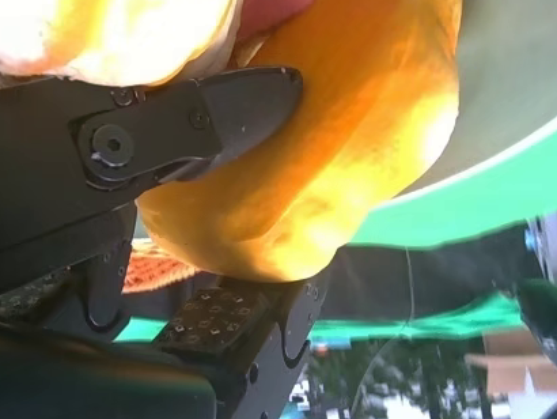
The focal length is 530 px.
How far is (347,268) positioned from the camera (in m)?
0.981

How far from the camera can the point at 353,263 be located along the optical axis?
98.9cm

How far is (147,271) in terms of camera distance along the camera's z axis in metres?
0.391

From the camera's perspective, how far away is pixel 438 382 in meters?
4.064

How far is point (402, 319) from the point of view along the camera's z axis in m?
1.005

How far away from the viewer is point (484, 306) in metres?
1.091

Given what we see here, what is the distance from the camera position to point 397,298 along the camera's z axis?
1009 mm

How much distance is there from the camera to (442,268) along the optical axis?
1.064 meters

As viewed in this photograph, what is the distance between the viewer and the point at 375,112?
122mm
